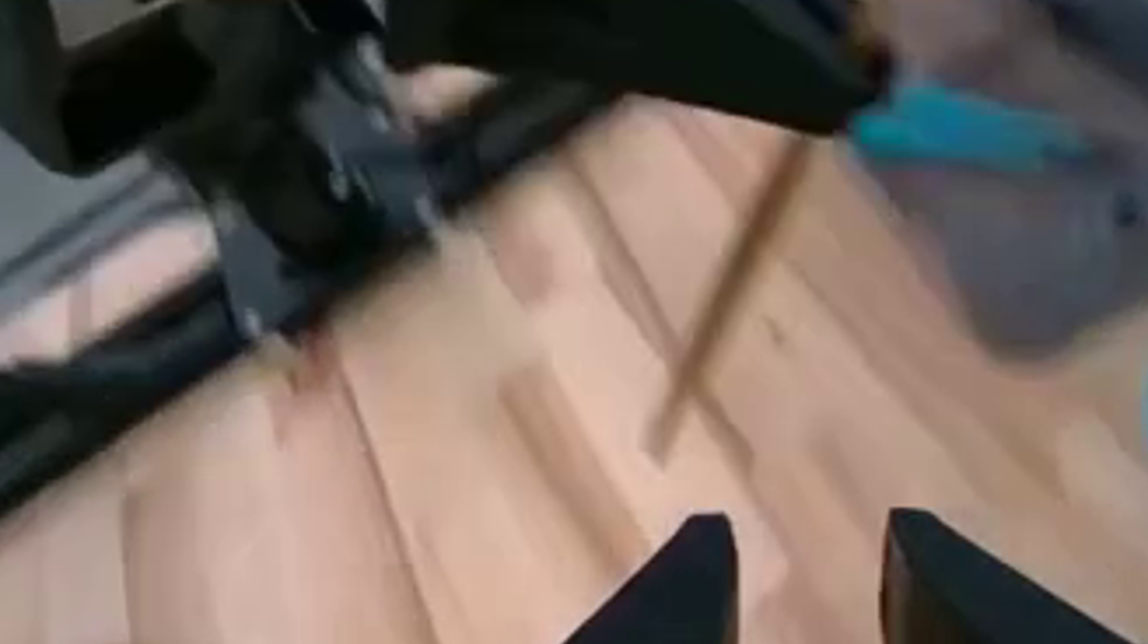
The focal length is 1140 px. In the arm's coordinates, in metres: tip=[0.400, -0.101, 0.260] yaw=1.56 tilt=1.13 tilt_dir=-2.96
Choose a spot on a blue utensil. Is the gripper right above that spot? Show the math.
Blue utensil: pixel (971, 124)
Going straight down, the gripper lands: below the picture
Offset right in the picture ≈ 0.018 m
Offset up in the picture ≈ 0.361 m
Picture right, in the arm's axes = (cos(yaw), sin(yaw)) = (cos(1.56), sin(1.56)) = (0.011, 1.000)
Picture up, in the arm's axes = (-sin(yaw), cos(yaw)) = (-1.000, 0.011)
Move = offset right * picture right + offset up * picture up = 0.018 * (0.011, 1.000) + 0.361 * (-1.000, 0.011) = (-0.361, 0.022) m
Target = tip + move = (0.400, -0.101) + (-0.361, 0.022) = (0.039, -0.079) m
Length of the move = sqrt((-0.361)^2 + 0.022^2) = 0.362 m
Lined up (within 0.02 m)? 0.362 >= 0.02, so no
